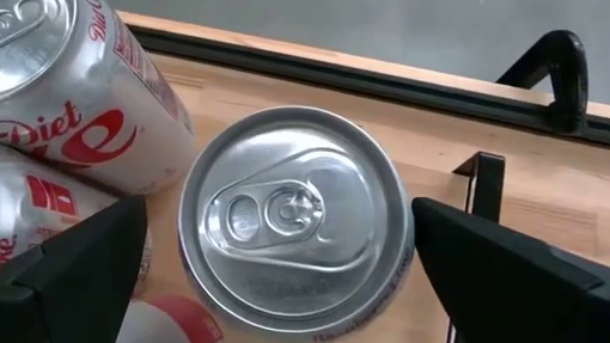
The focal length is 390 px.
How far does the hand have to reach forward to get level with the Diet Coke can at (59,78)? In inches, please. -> roughly 0.9 inches
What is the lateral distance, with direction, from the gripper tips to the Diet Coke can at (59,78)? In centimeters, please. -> left: 6.9 centimeters
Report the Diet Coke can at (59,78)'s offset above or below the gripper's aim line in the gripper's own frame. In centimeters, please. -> up: 3.3 centimeters
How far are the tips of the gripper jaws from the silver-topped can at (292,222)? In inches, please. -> roughly 0.4 inches
